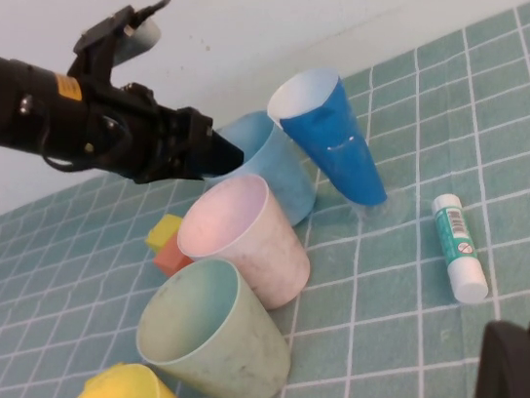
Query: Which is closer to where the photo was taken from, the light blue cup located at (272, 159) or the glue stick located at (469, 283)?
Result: the glue stick
